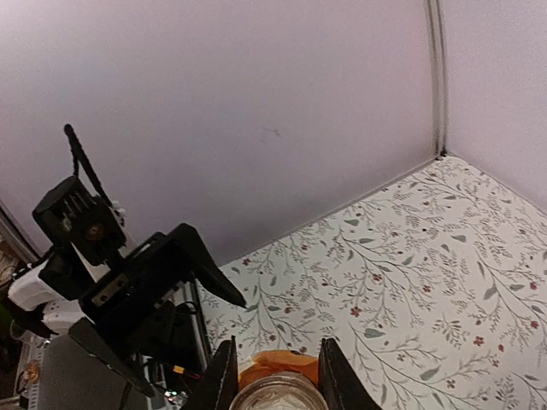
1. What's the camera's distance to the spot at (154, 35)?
It's 38.6 cm away.
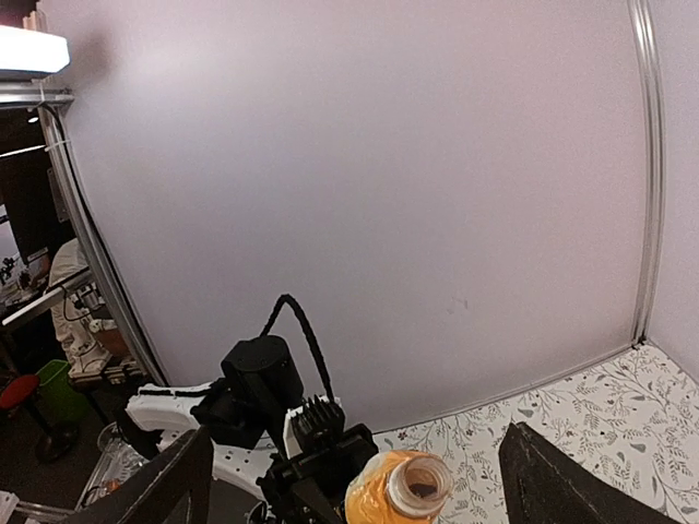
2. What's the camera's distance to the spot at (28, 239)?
It's 153.7 cm away.
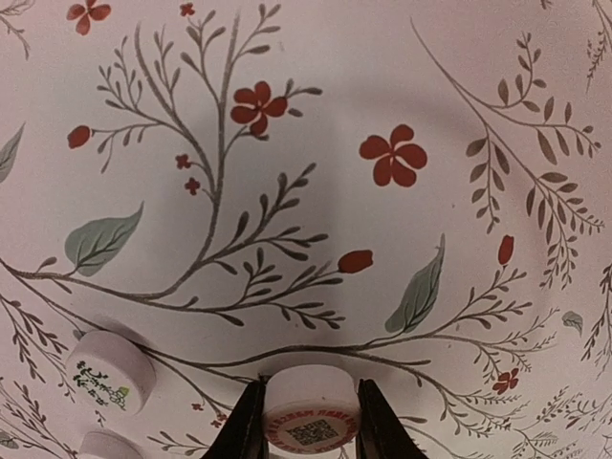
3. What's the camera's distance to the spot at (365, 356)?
It's 9.6 cm away.
